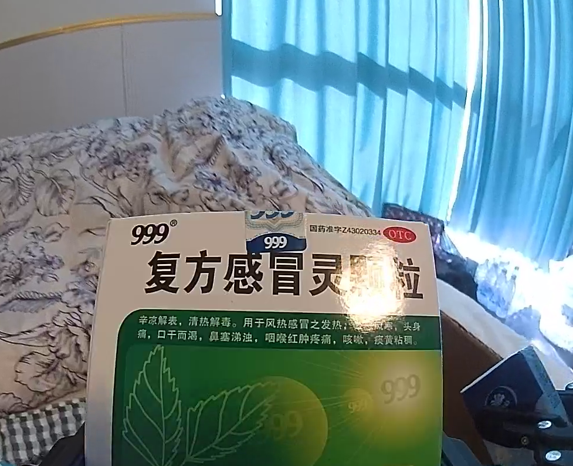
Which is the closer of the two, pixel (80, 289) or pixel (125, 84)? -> pixel (80, 289)
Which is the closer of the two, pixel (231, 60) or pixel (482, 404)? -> pixel (482, 404)
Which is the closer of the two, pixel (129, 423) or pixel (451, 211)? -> pixel (129, 423)
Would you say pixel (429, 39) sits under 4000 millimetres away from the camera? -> yes
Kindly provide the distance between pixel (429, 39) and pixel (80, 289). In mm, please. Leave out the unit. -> 1940
